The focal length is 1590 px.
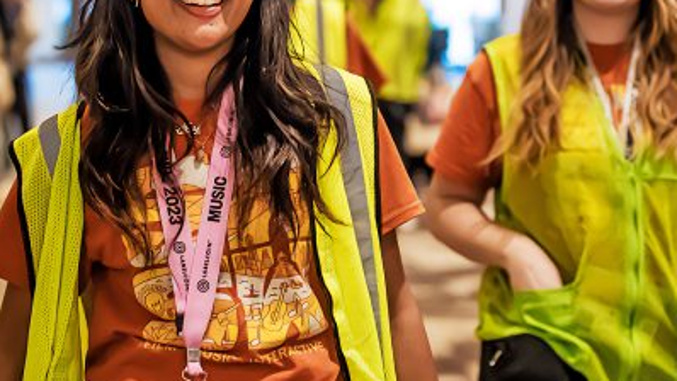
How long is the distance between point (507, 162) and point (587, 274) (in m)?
0.24

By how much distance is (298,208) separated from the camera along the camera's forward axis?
6.75 feet

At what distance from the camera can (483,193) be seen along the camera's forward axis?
2977 mm

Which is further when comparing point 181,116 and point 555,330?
point 555,330

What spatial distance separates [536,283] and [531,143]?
242 millimetres

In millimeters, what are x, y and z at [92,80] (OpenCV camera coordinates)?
(-322, -144, 2085)

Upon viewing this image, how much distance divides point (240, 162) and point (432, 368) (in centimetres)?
43

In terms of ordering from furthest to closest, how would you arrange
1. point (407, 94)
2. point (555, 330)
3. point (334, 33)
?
point (407, 94) → point (334, 33) → point (555, 330)

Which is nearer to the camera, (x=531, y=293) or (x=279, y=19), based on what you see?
(x=279, y=19)

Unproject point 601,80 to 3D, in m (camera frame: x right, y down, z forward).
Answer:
(0.48, -0.20, 2.87)

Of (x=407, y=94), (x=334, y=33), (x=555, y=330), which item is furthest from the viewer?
(x=407, y=94)

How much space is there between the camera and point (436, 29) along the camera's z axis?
12.8 metres

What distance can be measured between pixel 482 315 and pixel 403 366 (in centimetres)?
74

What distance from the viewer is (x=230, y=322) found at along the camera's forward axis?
6.61 feet

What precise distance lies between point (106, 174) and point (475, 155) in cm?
103

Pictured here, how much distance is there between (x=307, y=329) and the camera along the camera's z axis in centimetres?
204

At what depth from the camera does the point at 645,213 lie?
108 inches

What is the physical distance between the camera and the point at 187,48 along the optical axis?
2.10m

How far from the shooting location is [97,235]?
2.06m

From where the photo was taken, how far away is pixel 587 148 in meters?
2.77

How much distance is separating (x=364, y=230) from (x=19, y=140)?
18.5 inches

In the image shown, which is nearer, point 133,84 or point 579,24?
point 133,84

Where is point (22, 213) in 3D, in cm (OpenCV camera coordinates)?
(-41, 3, 208)
